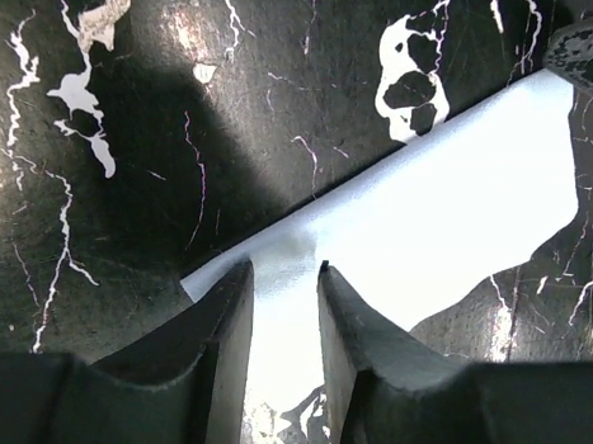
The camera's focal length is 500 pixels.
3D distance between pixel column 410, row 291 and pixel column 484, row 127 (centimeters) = 6.3
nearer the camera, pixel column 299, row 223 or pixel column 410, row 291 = pixel column 299, row 223
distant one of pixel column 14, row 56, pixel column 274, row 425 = pixel column 274, row 425
